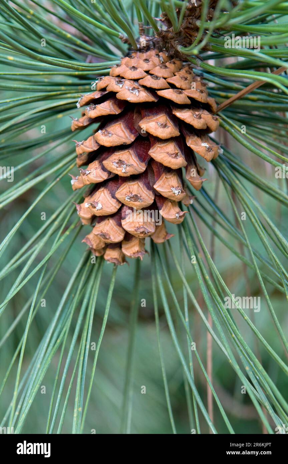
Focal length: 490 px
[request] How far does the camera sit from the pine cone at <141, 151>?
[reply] 21.3 cm
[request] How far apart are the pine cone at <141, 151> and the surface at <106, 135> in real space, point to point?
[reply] 1.7 cm
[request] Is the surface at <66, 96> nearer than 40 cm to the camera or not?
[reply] Yes
